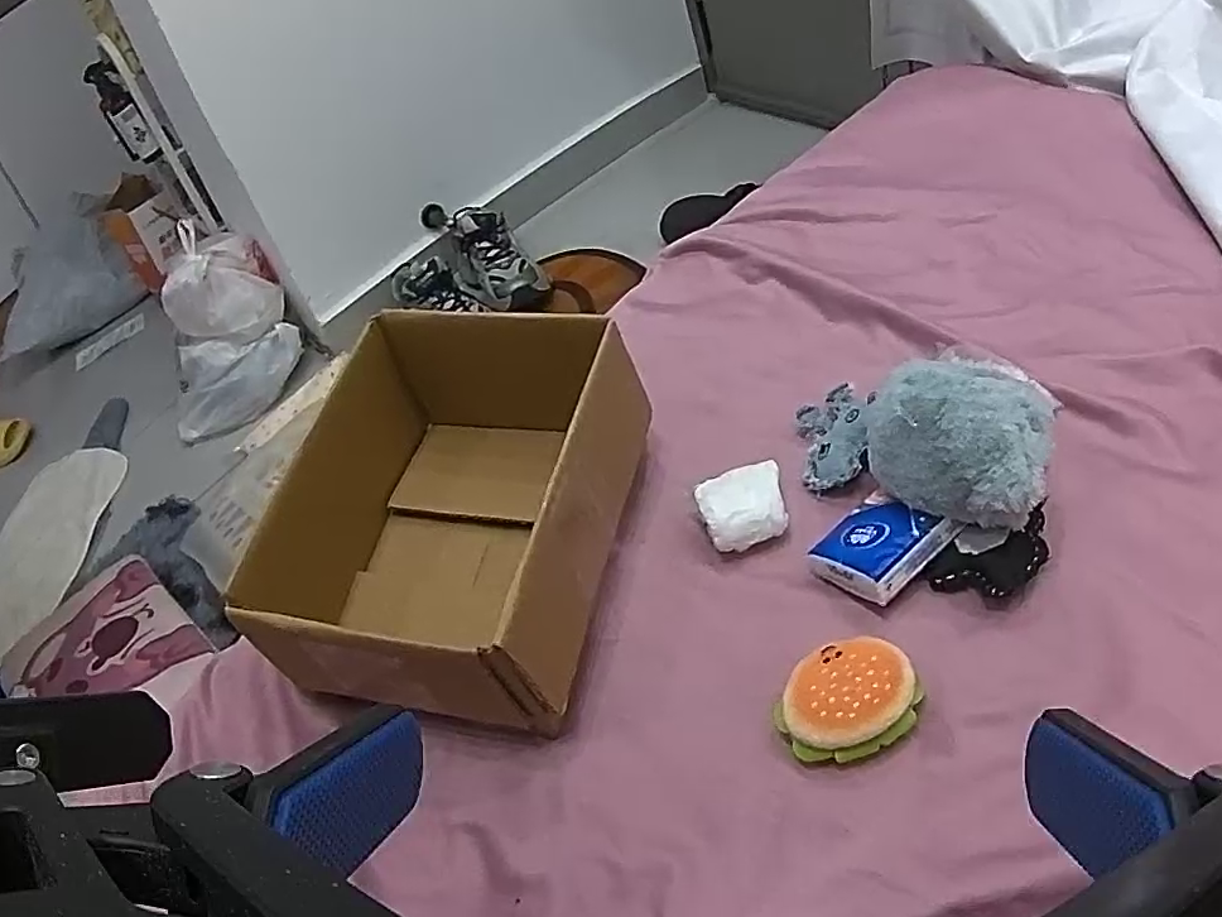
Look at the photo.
(1) If the gripper drifted off the white soft wad and ended up over the grey plush toy, which way did it drift, left or right?
Solution: right
(2) If y counts upward from the bottom of the image, does max(y of the burger plush, y of the blue tissue pack) equal the y of the burger plush?
Solution: no
(3) If the image were flipped vertically, which would be further left, the white soft wad or the grey plush toy?
Solution: the white soft wad
(4) If the image is covered over from the bottom upward, is the burger plush hidden before the blue tissue pack?
Solution: yes
